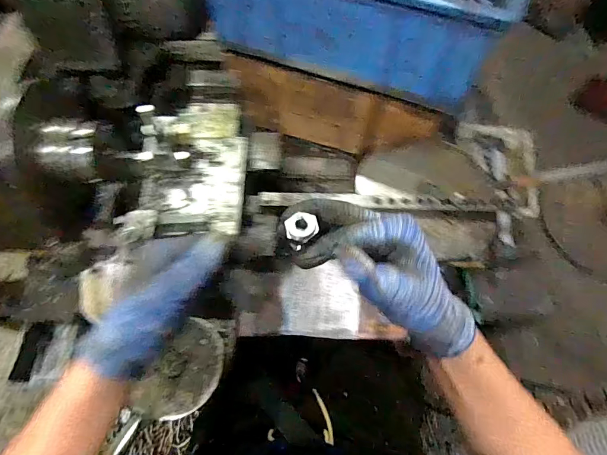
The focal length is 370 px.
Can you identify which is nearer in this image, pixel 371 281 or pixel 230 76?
pixel 371 281

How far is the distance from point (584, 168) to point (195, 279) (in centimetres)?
64.7

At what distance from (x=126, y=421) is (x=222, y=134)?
35.8cm

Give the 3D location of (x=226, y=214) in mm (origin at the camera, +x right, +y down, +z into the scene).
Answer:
(-88, -14, 424)

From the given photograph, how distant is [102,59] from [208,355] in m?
0.53

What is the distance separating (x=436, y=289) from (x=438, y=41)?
0.36 m

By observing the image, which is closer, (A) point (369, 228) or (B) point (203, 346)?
(A) point (369, 228)

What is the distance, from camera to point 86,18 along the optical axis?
57.6cm

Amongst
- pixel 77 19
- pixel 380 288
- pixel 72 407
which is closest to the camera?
pixel 380 288

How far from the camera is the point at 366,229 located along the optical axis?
0.858 feet

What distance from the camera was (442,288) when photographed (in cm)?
26.0

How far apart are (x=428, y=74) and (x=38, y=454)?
56.0cm

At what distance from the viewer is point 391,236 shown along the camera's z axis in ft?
0.84

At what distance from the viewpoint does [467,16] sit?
0.44 m

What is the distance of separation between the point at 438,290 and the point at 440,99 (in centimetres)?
34.8

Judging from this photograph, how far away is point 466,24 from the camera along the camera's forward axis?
1.455ft

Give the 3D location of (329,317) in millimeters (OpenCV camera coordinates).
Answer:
(39, 137, 566)

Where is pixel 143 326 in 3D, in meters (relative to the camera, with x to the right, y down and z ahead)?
(-0.111, 0.069, 0.259)

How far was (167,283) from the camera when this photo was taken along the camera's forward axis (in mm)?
255

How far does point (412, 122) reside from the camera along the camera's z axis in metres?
0.57

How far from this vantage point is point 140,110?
1.285 ft

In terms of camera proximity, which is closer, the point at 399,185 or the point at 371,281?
the point at 371,281

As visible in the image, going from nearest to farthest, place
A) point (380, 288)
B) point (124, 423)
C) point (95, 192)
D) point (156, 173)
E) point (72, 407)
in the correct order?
point (380, 288) → point (72, 407) → point (124, 423) → point (156, 173) → point (95, 192)
